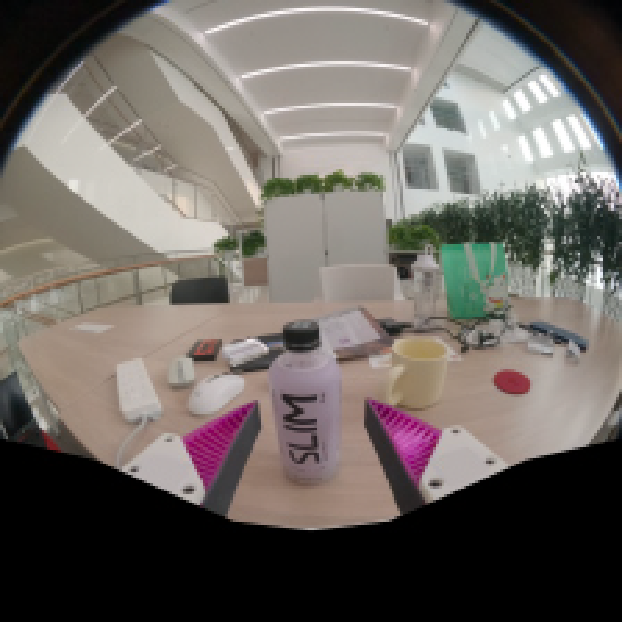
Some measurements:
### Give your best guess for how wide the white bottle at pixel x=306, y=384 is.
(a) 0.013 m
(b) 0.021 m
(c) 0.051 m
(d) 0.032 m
c

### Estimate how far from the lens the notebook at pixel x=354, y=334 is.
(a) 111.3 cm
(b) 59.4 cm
b

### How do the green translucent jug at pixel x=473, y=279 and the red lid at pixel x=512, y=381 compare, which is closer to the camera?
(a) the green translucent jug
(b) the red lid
b

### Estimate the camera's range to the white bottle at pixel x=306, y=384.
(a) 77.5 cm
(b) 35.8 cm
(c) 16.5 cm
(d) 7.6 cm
c

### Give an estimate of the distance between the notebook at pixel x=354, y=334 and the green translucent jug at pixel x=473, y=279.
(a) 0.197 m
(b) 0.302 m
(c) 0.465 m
c

